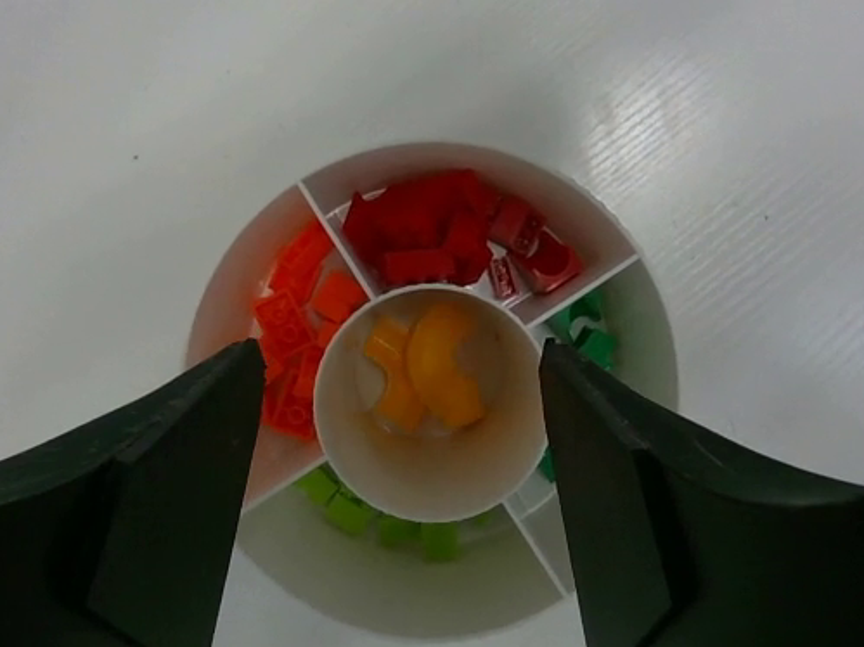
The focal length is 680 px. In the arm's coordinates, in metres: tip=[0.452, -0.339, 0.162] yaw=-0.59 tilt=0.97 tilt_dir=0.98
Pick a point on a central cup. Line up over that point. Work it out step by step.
Central cup: pixel (435, 473)
Going straight down, the gripper lands at: (409, 353)
Error right in the picture ≈ 0.009 m
Error up in the picture ≈ -0.036 m
Picture right, in the arm's axes = (cos(yaw), sin(yaw)) = (cos(-0.59), sin(-0.59)) = (0.831, -0.556)
Picture up, in the arm's axes = (-sin(yaw), cos(yaw)) = (0.556, 0.831)
Move = error right × picture right + error up × picture up = 0.009 × (0.831, -0.556) + (-0.036) × (0.556, 0.831) = (-0.013, -0.035) m
Target = tip + move = (0.452, -0.339) + (-0.013, -0.035) = (0.439, -0.374) m
Distance to move = √((-0.013)² + (-0.035)²) = 0.037 m
Lined up before the move (within 0.02 m)? 0.037 ≥ 0.02, so no
